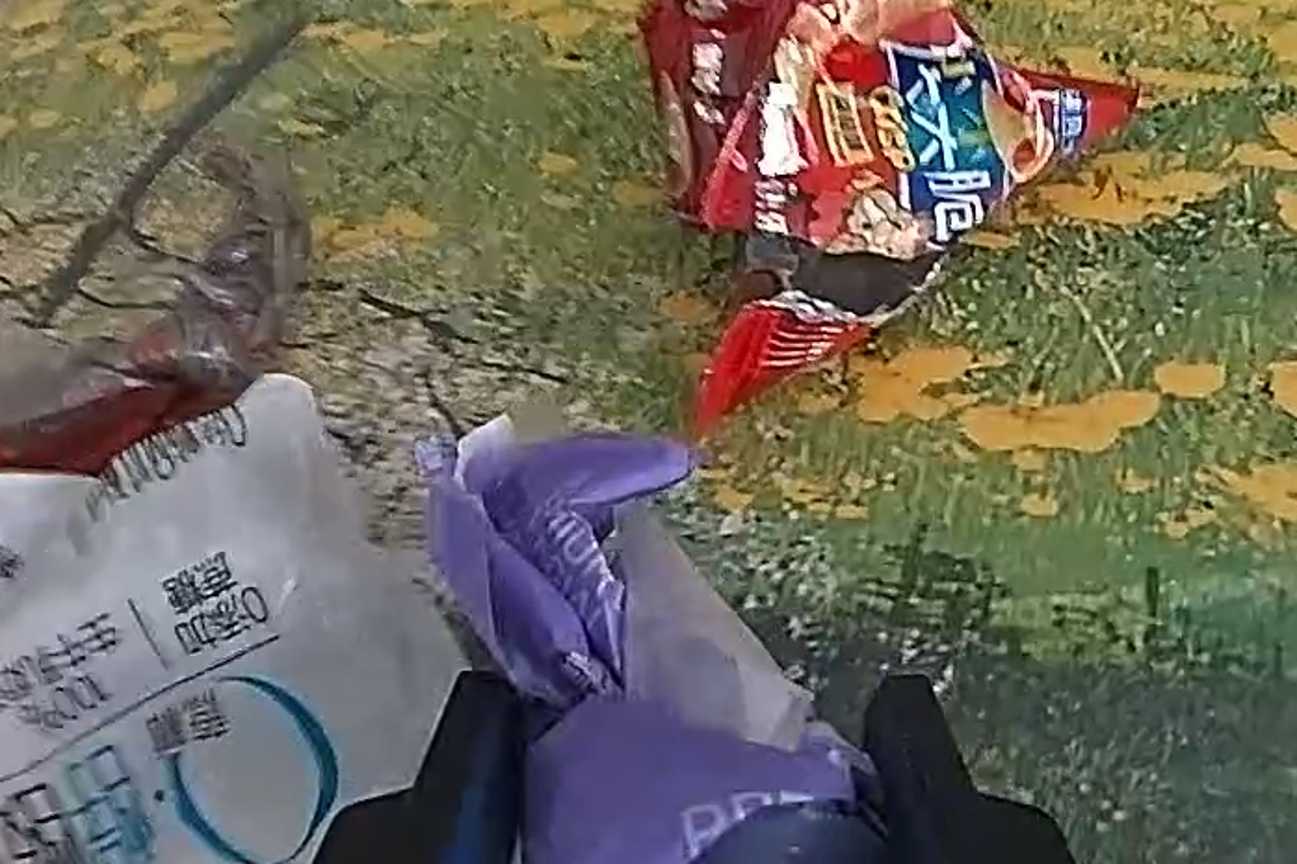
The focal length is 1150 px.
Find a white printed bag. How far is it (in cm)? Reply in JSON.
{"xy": [136, 688], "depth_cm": 12.9}
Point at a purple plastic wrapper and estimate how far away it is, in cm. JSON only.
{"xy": [656, 762], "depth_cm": 10.1}
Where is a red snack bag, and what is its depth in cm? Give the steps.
Pixel: (842, 93)
Edge pixels: (644, 2), (934, 271)
Apparent size = √((934 − 644)² + (271 − 2)²) = 396 px
Real size ≈ 6.0 cm
Depth = focal length × real size / apparent size = 1150 × 6.0 / 396 = 17.4 cm
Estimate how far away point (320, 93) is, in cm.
26.1
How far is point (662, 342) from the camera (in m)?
0.183
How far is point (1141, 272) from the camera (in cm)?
17.2
